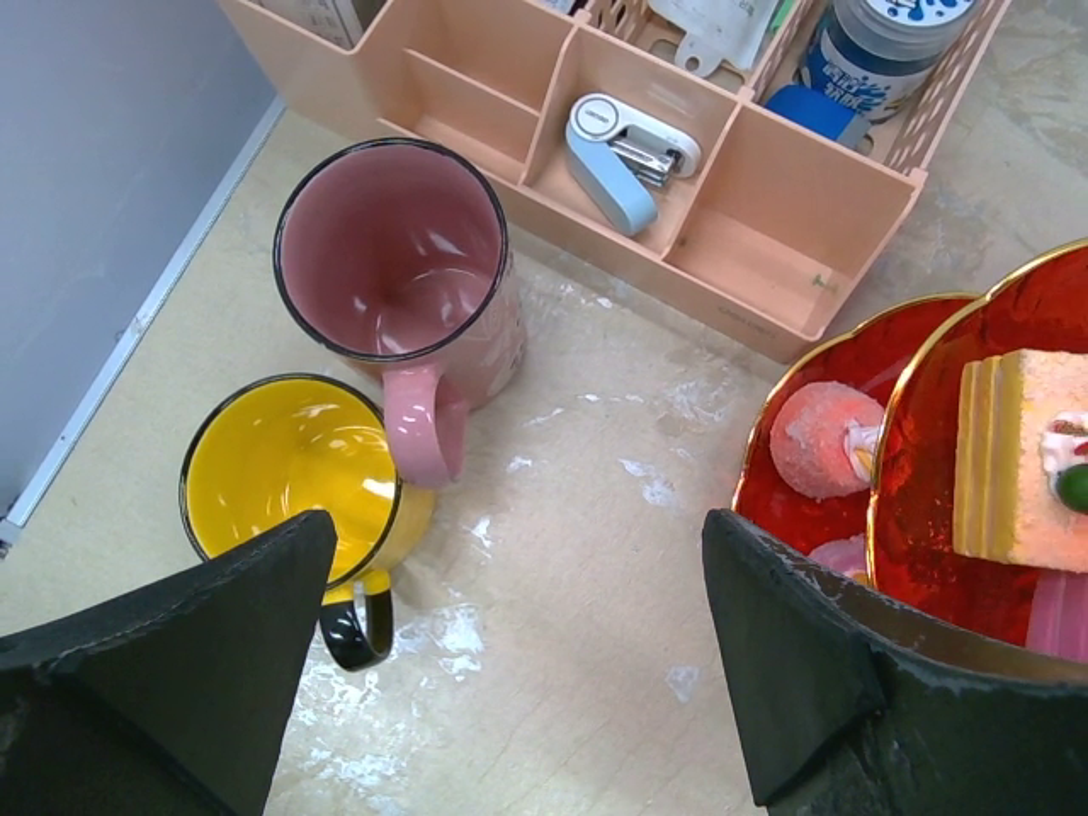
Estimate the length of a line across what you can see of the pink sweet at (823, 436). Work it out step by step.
Real size ≈ 5.5 cm
Edges: (811, 496), (835, 383)
Apparent size = √((835 - 811)² + (496 - 383)²) = 116 px
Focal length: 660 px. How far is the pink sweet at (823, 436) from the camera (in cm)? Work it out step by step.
Distance = focal length × real size / apparent size = 660 × 5.5 / 116 = 31.3 cm
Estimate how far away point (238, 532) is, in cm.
28.1
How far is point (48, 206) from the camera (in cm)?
33.6
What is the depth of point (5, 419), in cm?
35.5
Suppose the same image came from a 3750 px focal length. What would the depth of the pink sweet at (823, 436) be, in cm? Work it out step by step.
Distance = focal length × real size / apparent size = 3750 × 5.5 / 116 = 177.8 cm
